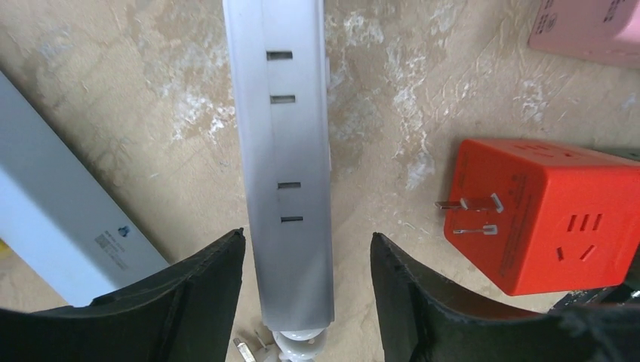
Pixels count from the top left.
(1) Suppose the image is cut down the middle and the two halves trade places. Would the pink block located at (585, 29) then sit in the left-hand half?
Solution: yes
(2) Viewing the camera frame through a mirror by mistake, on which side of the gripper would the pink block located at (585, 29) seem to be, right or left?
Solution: left
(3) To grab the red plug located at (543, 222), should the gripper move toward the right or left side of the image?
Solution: right
